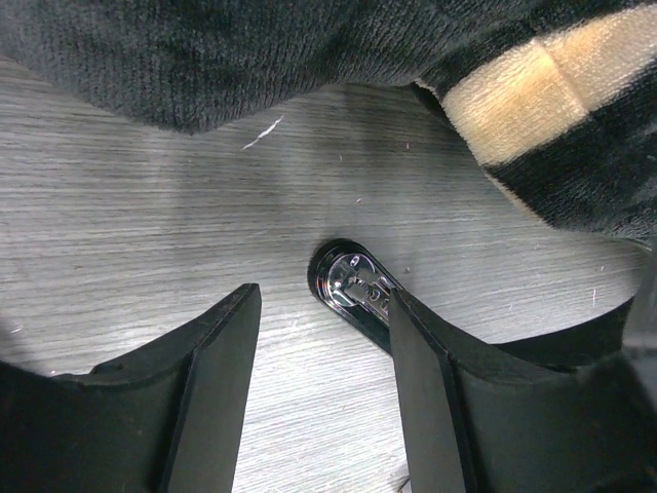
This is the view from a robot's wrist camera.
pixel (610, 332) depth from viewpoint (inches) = 4.8
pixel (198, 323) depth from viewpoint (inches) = 4.1
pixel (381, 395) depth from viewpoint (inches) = 9.7
